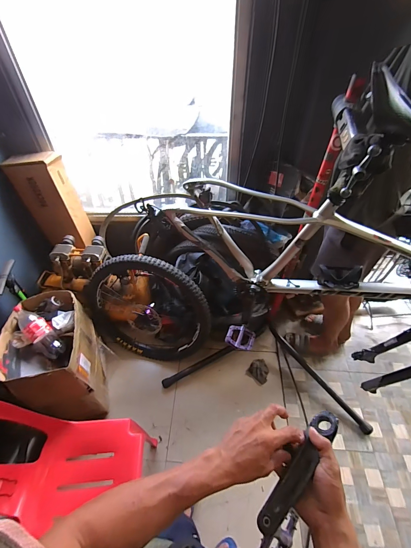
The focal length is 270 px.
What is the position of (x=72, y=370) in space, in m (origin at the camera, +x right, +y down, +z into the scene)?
(-0.533, 0.386, 1.085)

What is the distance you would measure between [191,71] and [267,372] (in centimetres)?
236.4

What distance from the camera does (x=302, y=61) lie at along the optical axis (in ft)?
3.453

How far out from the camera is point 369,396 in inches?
57.48

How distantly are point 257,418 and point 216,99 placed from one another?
2517mm

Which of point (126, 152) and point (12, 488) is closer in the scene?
point (12, 488)

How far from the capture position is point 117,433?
0.981 meters

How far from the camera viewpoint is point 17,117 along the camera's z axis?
1.252 metres

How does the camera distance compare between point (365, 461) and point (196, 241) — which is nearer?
point (196, 241)

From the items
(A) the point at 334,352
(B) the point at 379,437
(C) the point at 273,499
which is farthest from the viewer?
(A) the point at 334,352

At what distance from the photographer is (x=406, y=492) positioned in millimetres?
1173

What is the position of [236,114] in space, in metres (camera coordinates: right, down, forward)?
(0.147, -0.750, 1.270)

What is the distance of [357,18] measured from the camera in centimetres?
101.9

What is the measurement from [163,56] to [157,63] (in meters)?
0.075

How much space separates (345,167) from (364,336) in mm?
1426

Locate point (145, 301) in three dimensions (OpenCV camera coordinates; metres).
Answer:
(-0.344, 0.156, 1.558)

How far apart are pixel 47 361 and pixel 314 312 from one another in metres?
1.516

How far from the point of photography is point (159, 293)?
1.597 metres

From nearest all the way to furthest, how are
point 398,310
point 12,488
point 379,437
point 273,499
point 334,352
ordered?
point 273,499
point 12,488
point 379,437
point 334,352
point 398,310

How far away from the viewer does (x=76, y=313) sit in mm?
1261

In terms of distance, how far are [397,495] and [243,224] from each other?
1.389 m

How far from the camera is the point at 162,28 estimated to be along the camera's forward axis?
207.1 cm

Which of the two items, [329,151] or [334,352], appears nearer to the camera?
[329,151]
